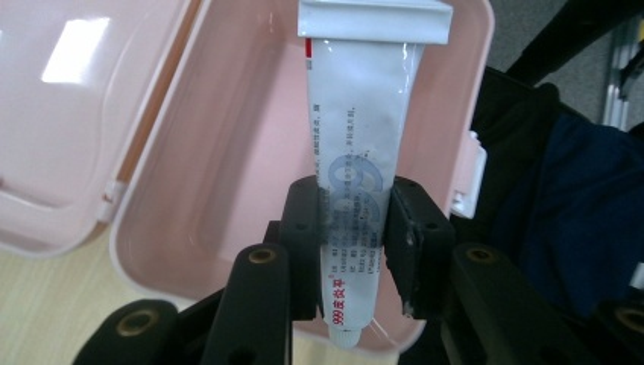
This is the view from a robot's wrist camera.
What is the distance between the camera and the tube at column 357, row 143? approx. 0.09 m
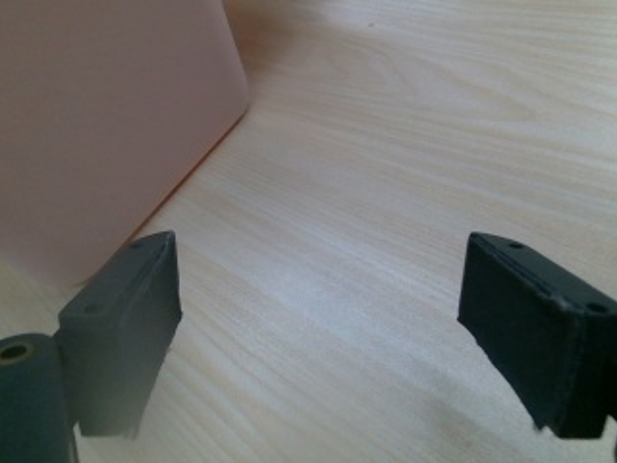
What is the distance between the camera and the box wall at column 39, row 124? approx. 0.14 m
